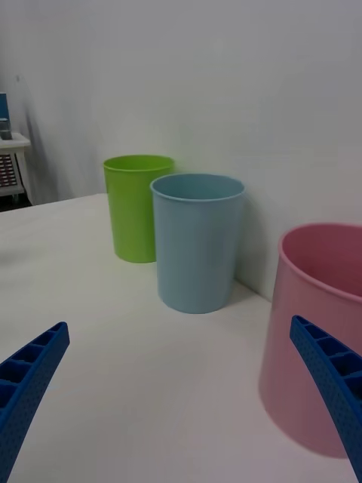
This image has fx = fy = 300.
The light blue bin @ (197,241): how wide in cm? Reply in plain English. The physical width of the light blue bin @ (197,241) comes out to 14.6 cm.
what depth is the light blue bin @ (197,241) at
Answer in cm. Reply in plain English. From the lens, the light blue bin @ (197,241) is about 48.1 cm away.
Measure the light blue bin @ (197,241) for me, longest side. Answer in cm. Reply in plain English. The longest measurement of the light blue bin @ (197,241) is around 26.6 cm.
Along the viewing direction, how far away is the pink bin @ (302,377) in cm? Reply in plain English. The depth of the pink bin @ (302,377) is 31.1 cm.
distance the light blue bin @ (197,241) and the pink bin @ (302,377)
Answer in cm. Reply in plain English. The direct distance between the light blue bin @ (197,241) and the pink bin @ (302,377) works out to 24.5 cm.
